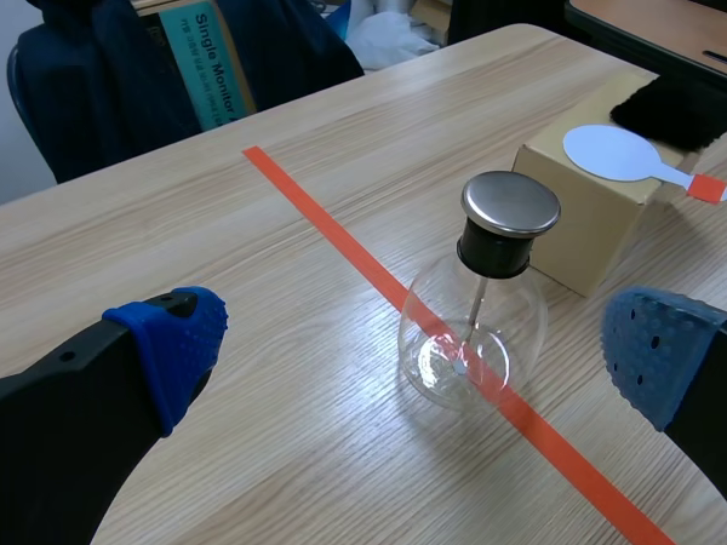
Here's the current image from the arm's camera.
The flask at (470, 339) or the spot at pixel (72, 412): which one is farther away from the camera? Tell me briefly. Farther: the flask at (470, 339)
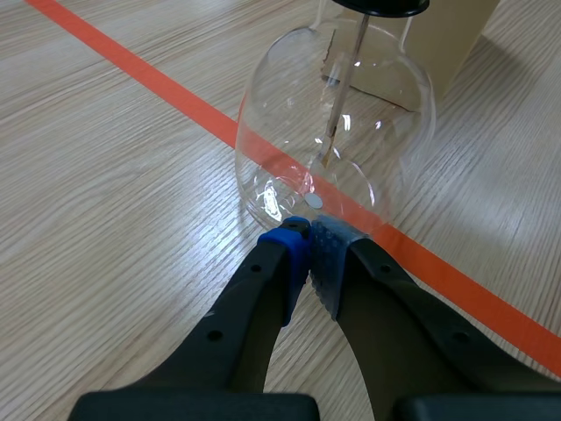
The spot at pixel (197, 26) or the spot at pixel (243, 358): which one is farther away from the camera? Tell me briefly. Farther: the spot at pixel (197, 26)
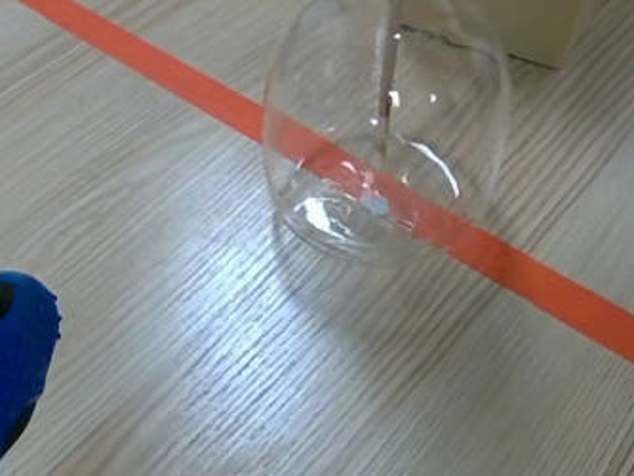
The spot at pixel (212, 18) or the flask at (389, 124): which one is farther away from the camera? Tell me briefly. Farther: the spot at pixel (212, 18)
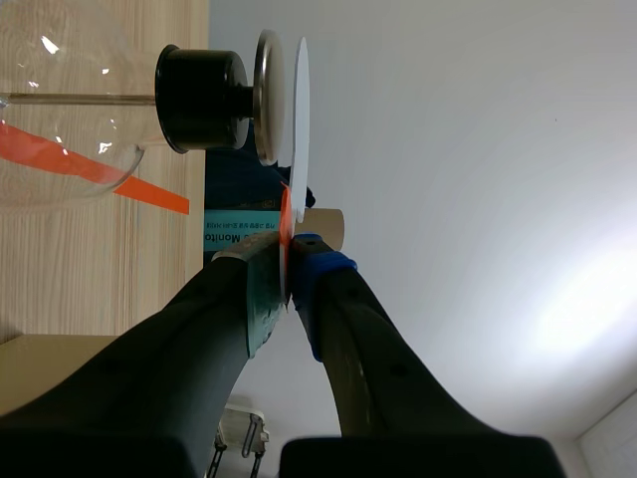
The spot at pixel (236, 17) or the metal plate at (266, 95): which one is farther away from the camera? Tell me briefly. Farther: the spot at pixel (236, 17)
